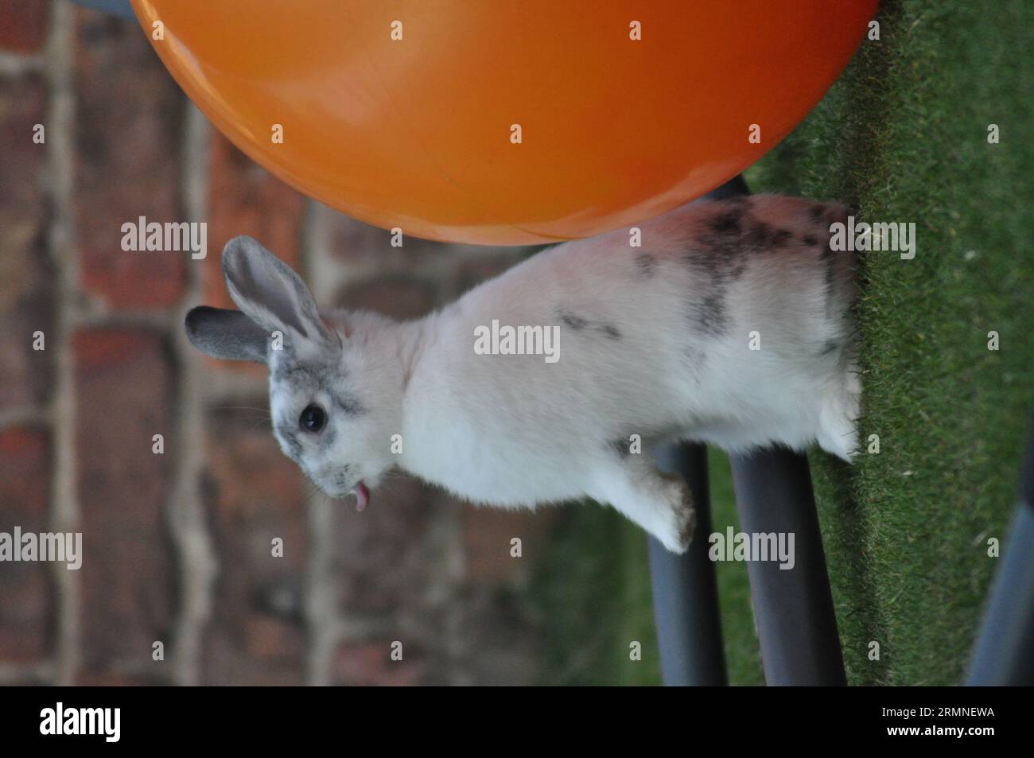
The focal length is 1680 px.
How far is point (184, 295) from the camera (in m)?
1.189
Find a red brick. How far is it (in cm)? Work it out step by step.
Location: (124, 495)
Edges: (121, 330), (124, 665)
Size in the image = √((124 − 121)² + (665 − 330)²) = 335 px
Real size ≈ 23.6 cm
Distance from the camera = focal length × real size ÷ size in the image = 1680 × 23.6 ÷ 335 = 118.4 cm
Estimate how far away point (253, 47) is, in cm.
63.0
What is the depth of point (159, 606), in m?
1.189
